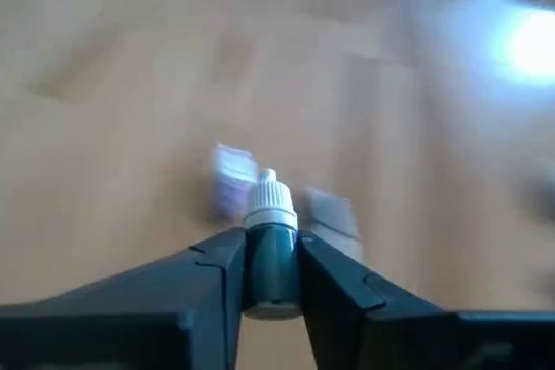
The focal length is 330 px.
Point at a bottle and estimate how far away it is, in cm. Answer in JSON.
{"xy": [272, 294], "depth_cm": 8.6}
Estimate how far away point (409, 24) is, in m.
0.30
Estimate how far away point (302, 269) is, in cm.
9.1
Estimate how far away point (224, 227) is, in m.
0.18
